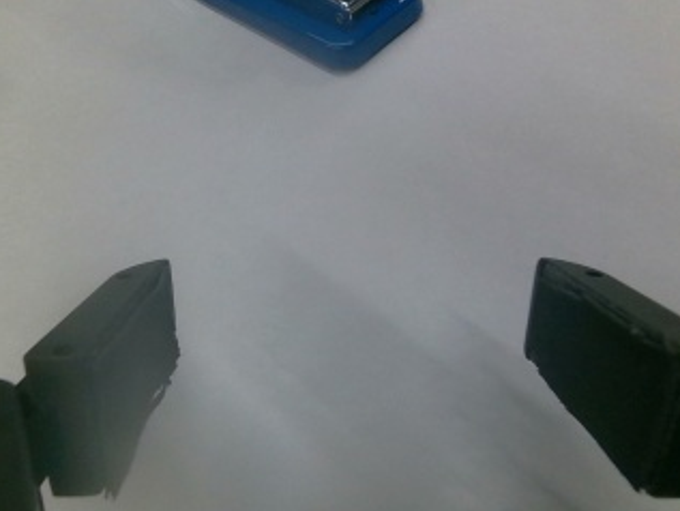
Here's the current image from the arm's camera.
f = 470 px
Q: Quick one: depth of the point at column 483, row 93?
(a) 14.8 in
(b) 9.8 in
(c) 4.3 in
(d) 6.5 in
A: (d)
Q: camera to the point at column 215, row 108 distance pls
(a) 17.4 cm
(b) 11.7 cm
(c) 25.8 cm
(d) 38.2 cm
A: (a)
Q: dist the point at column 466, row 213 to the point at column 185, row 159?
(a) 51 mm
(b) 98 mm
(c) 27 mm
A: (b)
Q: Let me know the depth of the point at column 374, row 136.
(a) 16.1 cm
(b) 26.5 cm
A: (a)
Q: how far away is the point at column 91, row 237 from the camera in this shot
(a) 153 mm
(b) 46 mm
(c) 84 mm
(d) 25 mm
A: (a)
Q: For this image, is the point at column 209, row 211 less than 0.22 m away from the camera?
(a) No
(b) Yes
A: (b)
